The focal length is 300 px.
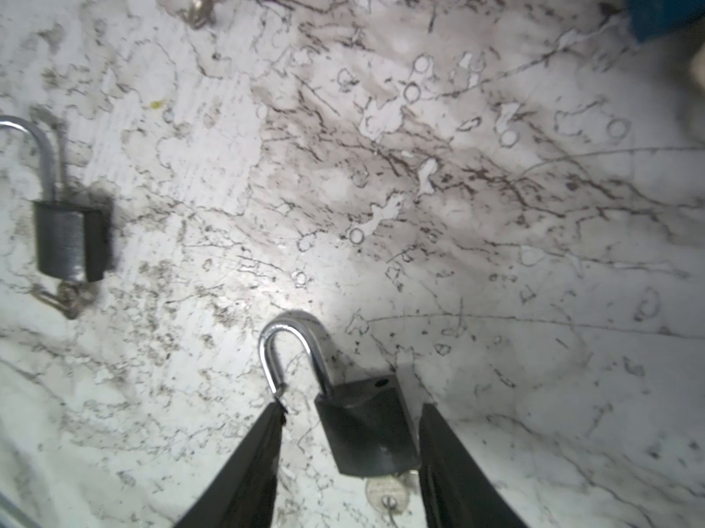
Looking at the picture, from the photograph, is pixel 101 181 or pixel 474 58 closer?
pixel 474 58

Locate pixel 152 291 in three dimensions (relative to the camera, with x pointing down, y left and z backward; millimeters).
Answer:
(11, 87, -129)

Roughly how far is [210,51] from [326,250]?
80mm

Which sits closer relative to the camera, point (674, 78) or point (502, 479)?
point (674, 78)

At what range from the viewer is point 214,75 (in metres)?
0.106

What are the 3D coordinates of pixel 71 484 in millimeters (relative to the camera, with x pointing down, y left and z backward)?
(110, 149, -162)

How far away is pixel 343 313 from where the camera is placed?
11.1 centimetres

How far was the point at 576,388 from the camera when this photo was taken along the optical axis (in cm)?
9.8

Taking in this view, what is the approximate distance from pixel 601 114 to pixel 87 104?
18.6 centimetres

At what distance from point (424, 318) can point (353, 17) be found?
0.318ft

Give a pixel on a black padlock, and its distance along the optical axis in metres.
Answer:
(366, 425), 0.103 metres

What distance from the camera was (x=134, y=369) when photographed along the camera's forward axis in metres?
0.139

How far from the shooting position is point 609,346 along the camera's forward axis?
0.094 meters

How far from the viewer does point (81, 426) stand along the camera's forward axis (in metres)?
0.153

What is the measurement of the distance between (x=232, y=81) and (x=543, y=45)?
0.101 meters

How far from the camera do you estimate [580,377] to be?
0.319 feet

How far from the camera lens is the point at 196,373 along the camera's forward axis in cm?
13.1
